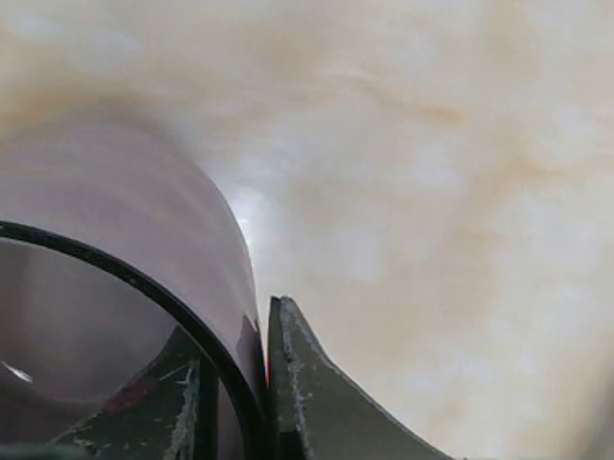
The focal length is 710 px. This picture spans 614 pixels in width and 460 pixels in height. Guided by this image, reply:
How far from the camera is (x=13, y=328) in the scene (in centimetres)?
17.6

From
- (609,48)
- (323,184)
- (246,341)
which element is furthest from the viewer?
(609,48)

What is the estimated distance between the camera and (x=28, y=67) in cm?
18.1

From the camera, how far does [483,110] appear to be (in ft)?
0.75

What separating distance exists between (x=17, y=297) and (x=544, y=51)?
177 millimetres

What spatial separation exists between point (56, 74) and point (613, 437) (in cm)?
23.8

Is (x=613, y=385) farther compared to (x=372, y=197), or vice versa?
(x=613, y=385)

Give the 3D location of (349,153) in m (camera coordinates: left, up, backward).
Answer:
(-0.013, 0.024, -0.217)

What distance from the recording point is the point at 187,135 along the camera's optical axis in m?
0.20

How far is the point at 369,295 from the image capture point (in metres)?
0.23

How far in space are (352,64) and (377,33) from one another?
12 millimetres

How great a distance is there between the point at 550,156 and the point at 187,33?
0.13 meters

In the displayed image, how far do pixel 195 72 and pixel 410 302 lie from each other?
0.10 meters

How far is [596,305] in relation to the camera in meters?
0.26

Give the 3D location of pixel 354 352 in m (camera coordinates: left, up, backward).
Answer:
(-0.015, -0.040, -0.233)

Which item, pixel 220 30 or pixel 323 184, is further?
pixel 323 184

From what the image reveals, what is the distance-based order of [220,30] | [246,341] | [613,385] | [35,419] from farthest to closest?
[613,385] > [220,30] > [35,419] > [246,341]

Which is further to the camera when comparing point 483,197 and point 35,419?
point 483,197

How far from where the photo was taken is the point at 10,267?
0.575ft

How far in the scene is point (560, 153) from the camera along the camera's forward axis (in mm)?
242

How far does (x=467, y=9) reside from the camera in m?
0.22

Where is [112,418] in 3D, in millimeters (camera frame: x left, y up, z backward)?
(24, -23, -85)

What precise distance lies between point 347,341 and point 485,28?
10.8 centimetres
